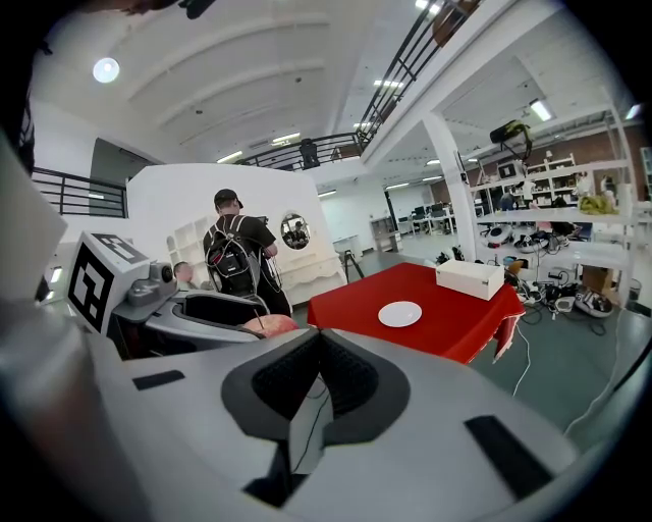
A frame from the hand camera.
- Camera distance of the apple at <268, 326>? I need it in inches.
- about 5.8 in
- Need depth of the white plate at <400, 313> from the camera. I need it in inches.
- about 19.9 in
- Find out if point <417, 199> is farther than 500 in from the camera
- nope
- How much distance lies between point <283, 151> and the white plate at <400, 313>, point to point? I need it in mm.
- about 4890 mm
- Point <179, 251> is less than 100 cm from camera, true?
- nope
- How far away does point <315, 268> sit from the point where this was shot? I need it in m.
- about 2.060 m
